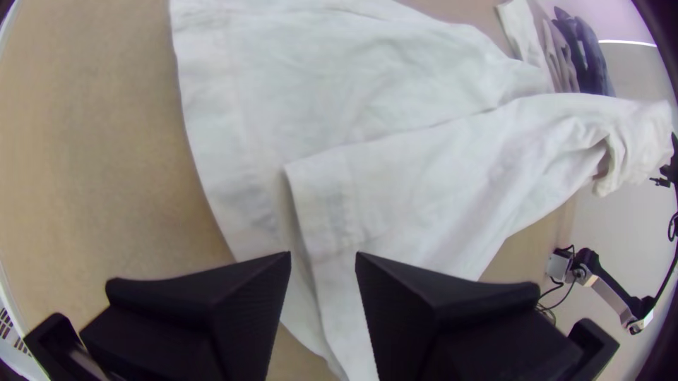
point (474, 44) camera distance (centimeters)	17
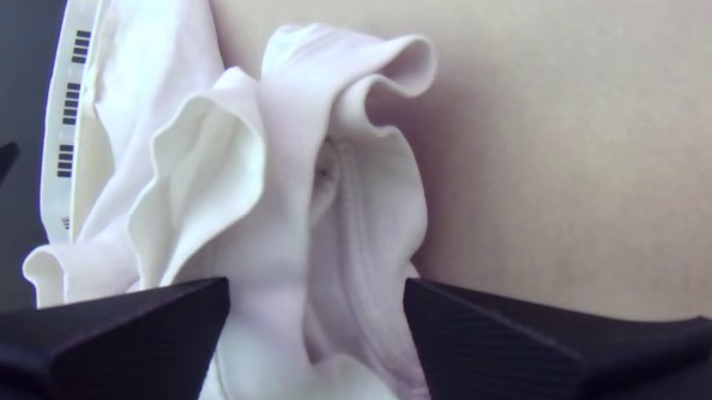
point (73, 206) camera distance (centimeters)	50
